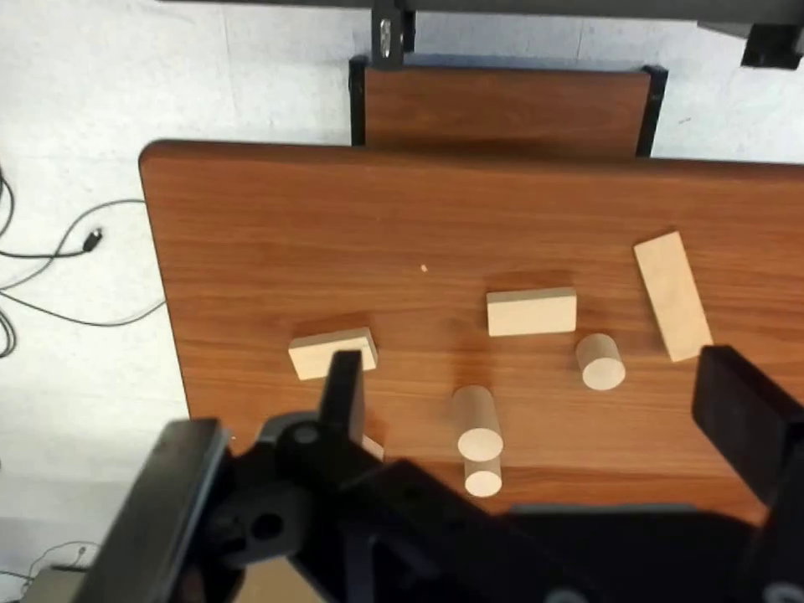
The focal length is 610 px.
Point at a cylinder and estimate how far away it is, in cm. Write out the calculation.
Pixel: (598, 354)
Opposite edges: (592, 334), (608, 389)
Size in the image = √((608 − 592)² + (389 − 334)²) = 57 px
Actual size ≈ 4.1 cm
Depth = focal length × actual size / size in the image = 610 × 4.1 / 57 = 43.9 cm
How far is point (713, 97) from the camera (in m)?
1.071
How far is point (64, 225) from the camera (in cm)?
131.5
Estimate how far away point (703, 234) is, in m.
0.397
